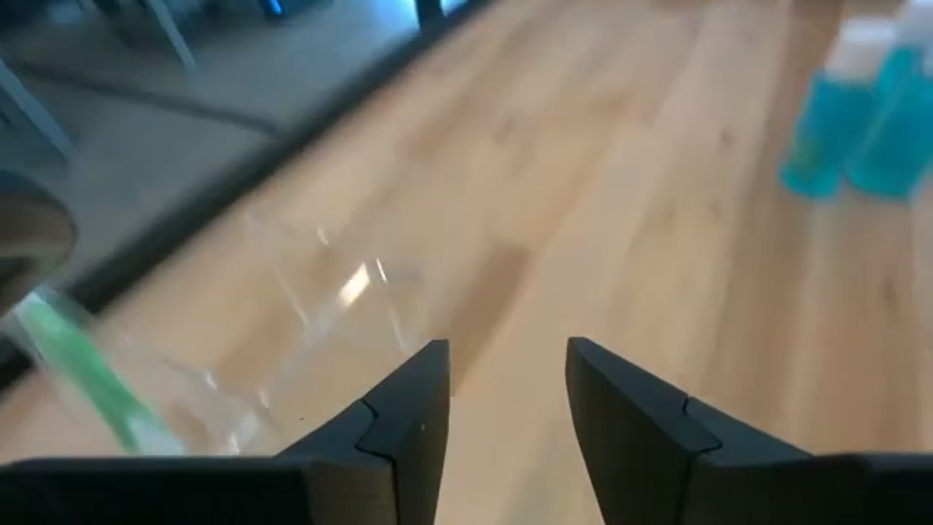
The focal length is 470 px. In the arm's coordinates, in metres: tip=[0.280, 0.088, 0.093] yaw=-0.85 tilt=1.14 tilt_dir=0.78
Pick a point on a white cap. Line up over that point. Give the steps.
White cap: at (866, 37)
Spot straight below the gripper: (531, 509)
Gap right in the image ≈ 0.177 m
Gap up in the image ≈ 0.167 m
Image right, in the arm's axes = (cos(yaw), sin(yaw)) = (cos(-0.85), sin(-0.85)) = (0.660, -0.751)
Image up, in the arm's axes = (-sin(yaw), cos(yaw)) = (0.751, 0.660)
Move = gap right × image right + gap up × image up = 0.177 × (0.660, -0.751) + 0.167 × (0.751, 0.660) = (0.242, -0.023) m
New position = tip + move = (0.280, 0.088) + (0.242, -0.023) = (0.522, 0.065) m
Distance to move = √(0.242² + (-0.023)²) = 0.243 m
Lined up already (within 0.02 m)? 0.243 ≥ 0.02, so no
